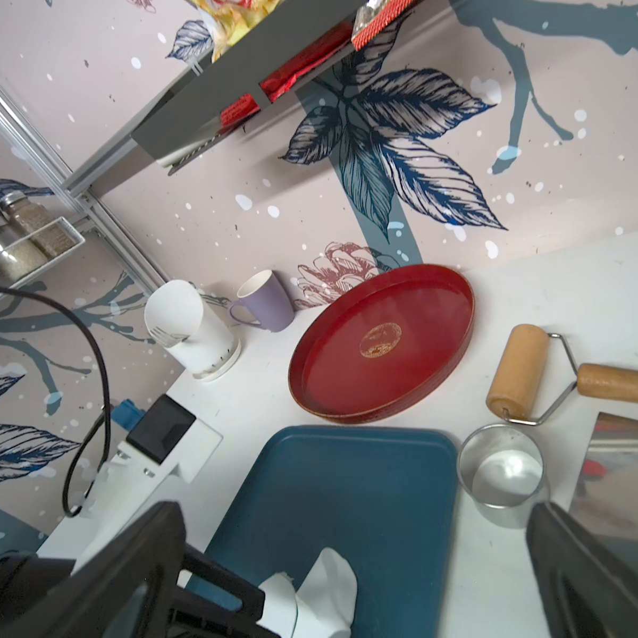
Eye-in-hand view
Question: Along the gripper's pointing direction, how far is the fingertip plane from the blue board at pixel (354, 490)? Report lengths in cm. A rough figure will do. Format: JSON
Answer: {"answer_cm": 20}

